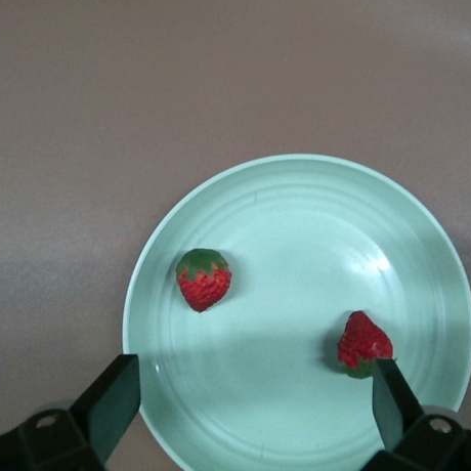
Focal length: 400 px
Q: Check whether the small red strawberry near x=202, y=270 lies right of the TCP. (yes/no)
A: No
Q: how much distance between gripper fingers and the plate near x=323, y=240
Give it in cm. Leave out the unit.
A: 11
Q: Where does the small red strawberry near x=202, y=270 lie vertically with respect to the gripper's line of approach, according to the wrist camera, in cm? Leave out the unit. Count down as positive.
A: -3
